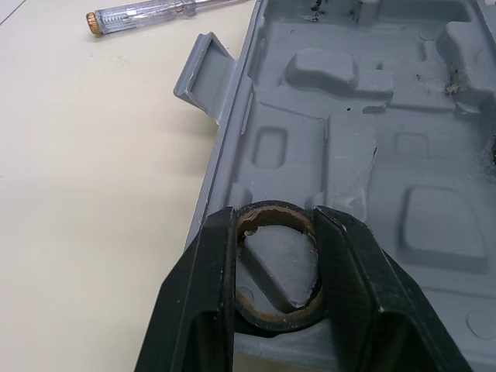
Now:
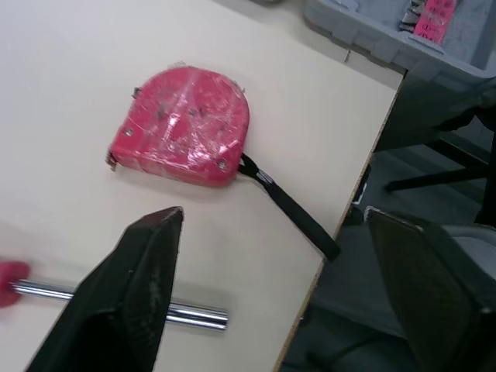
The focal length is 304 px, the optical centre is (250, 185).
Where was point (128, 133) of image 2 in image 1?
out of view
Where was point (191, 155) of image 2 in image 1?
out of view
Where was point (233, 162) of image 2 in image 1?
out of view
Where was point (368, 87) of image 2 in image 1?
out of view
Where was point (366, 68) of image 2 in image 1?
out of view
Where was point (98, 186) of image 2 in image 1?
out of view
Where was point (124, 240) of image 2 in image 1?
on the gripper
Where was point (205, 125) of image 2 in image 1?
out of view
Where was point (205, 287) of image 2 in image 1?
out of view
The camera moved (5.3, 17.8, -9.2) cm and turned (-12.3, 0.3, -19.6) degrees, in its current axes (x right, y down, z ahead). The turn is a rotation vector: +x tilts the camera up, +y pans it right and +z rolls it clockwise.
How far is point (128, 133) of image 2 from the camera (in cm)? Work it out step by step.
Match in image 1: out of view, so can't triangulate
Depth ≈ 13.9 cm
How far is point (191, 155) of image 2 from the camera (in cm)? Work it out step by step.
Match in image 1: out of view, so can't triangulate
Depth ≈ 13.7 cm
